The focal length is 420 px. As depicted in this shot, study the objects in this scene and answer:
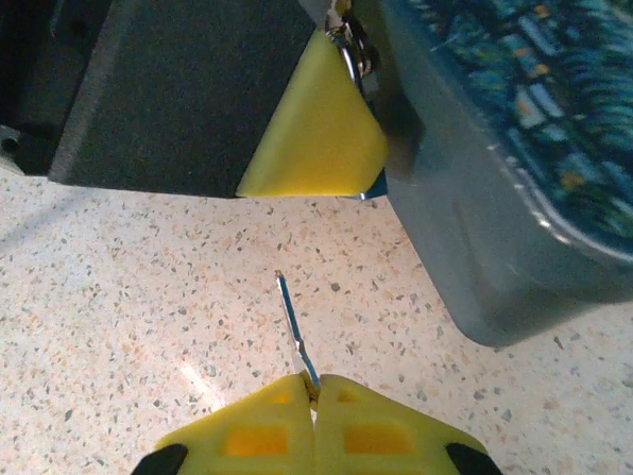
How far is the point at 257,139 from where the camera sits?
0.079 meters

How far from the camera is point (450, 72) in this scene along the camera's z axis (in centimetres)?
7.6

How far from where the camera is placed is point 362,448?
7.2 centimetres

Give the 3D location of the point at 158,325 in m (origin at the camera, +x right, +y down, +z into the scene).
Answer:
(-0.071, 0.040, 0.184)

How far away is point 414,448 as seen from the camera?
6.3 centimetres

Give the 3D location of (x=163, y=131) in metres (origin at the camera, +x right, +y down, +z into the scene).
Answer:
(-0.027, -0.019, 0.074)

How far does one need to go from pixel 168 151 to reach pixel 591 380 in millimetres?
138

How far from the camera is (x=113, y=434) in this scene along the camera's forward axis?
0.175 m

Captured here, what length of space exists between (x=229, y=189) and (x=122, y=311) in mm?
142

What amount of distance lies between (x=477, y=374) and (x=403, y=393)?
0.026 meters

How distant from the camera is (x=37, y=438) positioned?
0.613ft

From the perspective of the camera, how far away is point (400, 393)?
144 millimetres

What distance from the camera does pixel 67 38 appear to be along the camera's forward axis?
0.071 m

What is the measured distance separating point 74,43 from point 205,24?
2.4cm

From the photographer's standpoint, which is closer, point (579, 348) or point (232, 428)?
point (232, 428)

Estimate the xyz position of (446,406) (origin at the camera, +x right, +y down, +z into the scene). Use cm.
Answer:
(4.4, 5.7, 13.9)

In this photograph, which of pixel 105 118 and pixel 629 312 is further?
pixel 629 312

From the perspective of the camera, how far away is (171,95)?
72 mm

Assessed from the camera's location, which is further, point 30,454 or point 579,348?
point 30,454

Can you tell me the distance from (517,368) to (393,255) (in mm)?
57

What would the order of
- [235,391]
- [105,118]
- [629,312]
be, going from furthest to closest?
[235,391] → [629,312] → [105,118]

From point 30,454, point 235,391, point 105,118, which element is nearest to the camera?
point 105,118

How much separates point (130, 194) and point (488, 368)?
0.184 m
